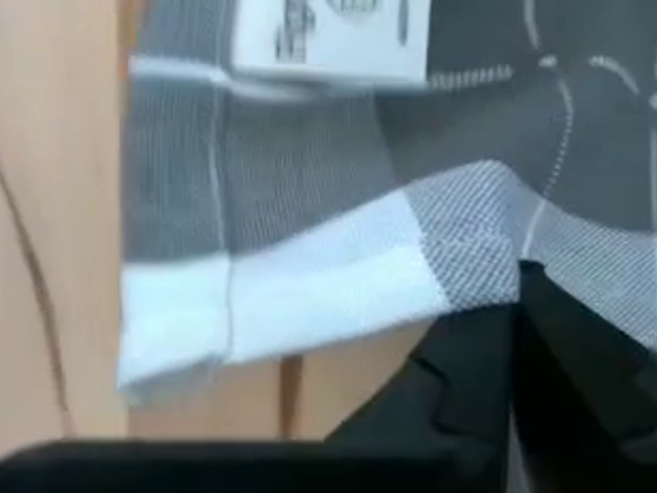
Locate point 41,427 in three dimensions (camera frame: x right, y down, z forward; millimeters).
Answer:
(-55, 35, 149)

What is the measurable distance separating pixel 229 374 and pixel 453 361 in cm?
8.2

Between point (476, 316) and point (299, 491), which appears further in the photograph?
point (476, 316)

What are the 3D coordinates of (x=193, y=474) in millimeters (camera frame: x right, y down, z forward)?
(-6, 11, 36)

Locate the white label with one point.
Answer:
(333, 3)

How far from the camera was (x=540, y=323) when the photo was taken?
0.272 feet

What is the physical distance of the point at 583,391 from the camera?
0.219ft

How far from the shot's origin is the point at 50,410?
14.9 centimetres

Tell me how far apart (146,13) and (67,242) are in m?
0.049

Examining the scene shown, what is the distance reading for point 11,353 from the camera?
150 mm

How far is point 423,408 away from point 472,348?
14 millimetres

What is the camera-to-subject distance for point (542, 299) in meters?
0.091

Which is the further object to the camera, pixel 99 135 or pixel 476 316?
pixel 99 135

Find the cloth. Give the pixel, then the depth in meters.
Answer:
(513,282), 0.095 meters

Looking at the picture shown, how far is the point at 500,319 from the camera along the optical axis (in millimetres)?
86

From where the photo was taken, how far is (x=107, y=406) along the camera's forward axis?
0.149 metres

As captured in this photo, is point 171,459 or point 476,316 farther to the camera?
point 476,316

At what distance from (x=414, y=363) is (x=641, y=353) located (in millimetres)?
25

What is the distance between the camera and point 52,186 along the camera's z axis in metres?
0.150
